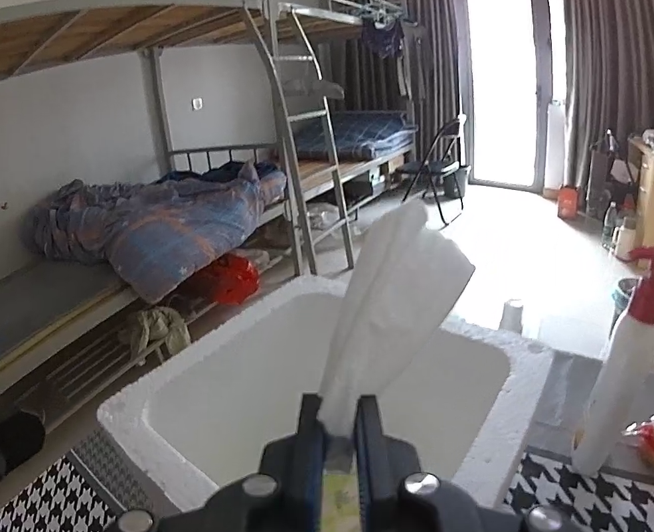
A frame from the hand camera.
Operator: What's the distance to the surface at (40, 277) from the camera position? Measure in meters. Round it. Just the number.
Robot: 1.53
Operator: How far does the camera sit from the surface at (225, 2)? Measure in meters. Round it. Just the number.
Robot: 1.49
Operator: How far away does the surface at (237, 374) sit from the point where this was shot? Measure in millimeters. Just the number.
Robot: 235
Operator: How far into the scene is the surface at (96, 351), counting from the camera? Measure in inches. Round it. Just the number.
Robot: 63
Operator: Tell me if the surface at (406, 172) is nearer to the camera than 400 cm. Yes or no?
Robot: yes
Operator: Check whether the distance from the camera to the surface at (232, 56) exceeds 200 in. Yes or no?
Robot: no
